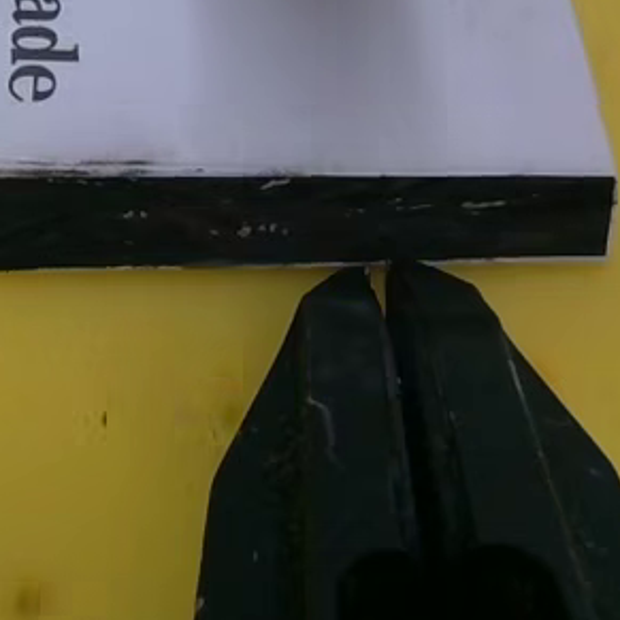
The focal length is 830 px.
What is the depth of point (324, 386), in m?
0.074
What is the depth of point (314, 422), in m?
0.069
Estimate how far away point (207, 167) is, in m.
0.095
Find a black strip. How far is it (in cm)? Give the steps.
Position in the image: (1, 222)
Opposite edges: (279, 180), (279, 263)
Apparent size = 263 - 180 = 83 px
Physical size: about 1.0 cm
Distance = focal length * physical size / apparent size = 830 * 1.0 / 83 = 10.0 cm
